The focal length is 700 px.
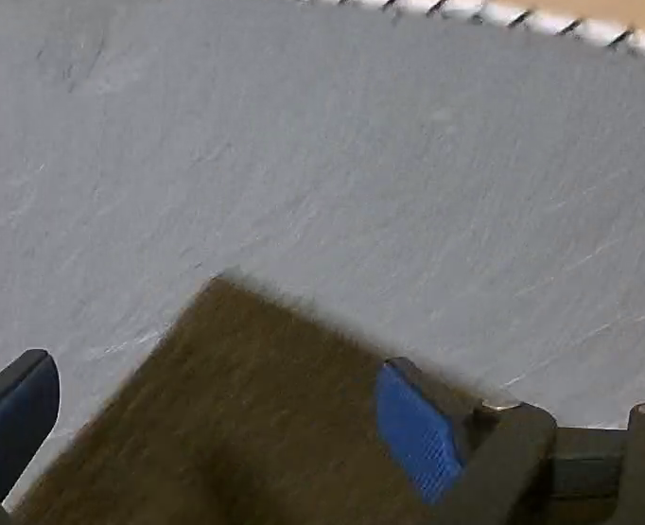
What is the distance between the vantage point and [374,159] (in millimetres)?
398

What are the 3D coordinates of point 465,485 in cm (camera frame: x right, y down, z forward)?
(1.7, 2.6, 7.9)

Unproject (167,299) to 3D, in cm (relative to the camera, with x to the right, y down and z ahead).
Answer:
(-7.5, 1.8, 34.0)

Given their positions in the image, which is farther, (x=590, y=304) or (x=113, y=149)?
(x=113, y=149)

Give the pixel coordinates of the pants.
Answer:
(226, 418)

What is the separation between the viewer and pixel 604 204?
1.148 feet

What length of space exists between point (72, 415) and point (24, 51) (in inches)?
15.58

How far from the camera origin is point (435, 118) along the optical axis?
16.43 inches

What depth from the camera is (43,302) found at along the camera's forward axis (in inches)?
13.66

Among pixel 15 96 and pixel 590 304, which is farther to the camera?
pixel 15 96

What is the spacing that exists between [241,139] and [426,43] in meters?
0.155

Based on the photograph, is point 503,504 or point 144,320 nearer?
point 503,504

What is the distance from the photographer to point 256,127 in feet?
1.423

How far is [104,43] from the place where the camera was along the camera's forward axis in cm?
54.8

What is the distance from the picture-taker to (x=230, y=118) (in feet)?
1.456

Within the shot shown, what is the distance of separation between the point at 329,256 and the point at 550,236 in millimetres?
110

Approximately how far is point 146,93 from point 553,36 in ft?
0.962

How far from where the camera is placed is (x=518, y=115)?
0.409 metres
